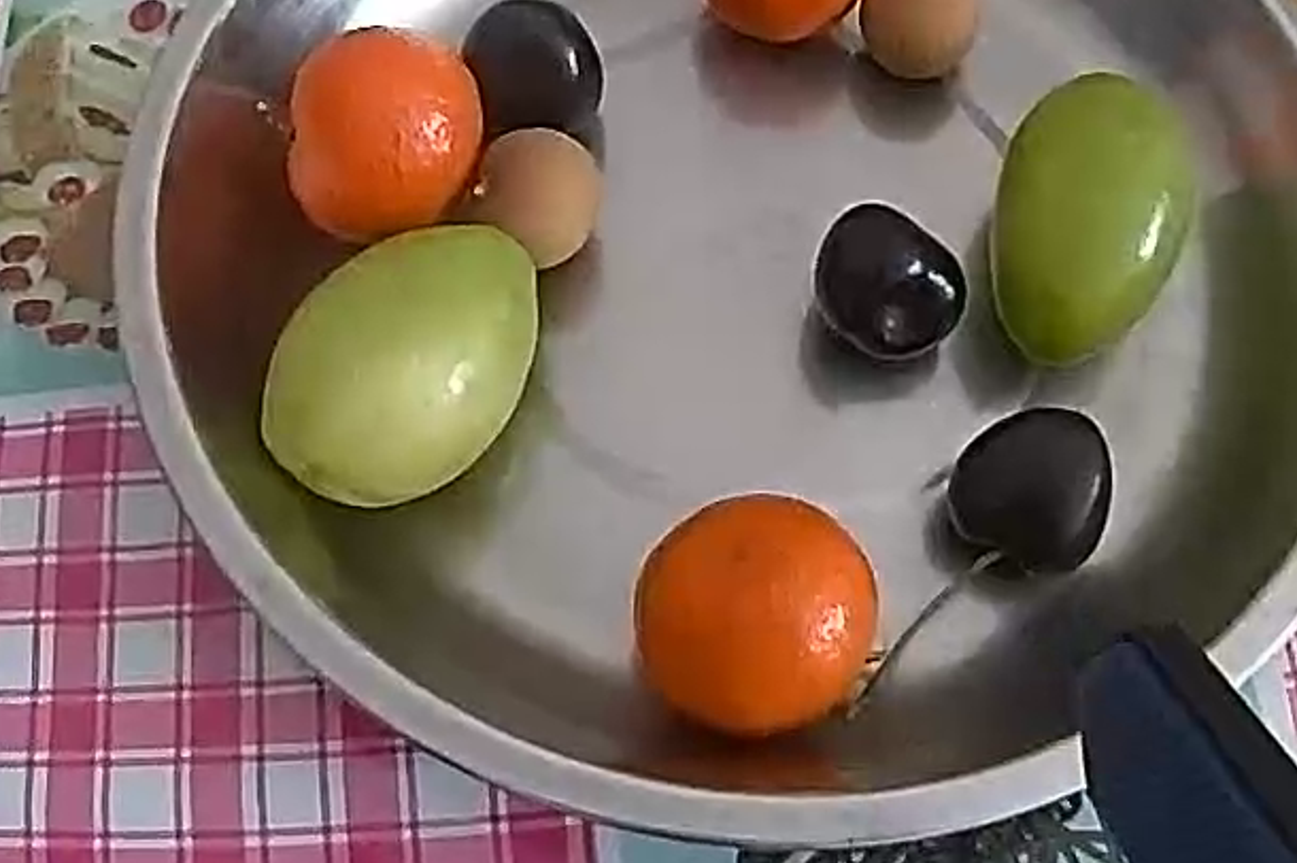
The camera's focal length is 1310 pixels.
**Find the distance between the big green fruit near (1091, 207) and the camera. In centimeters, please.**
21.2 cm

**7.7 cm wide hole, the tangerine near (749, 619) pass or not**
yep

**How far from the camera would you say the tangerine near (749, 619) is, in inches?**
7.1 in

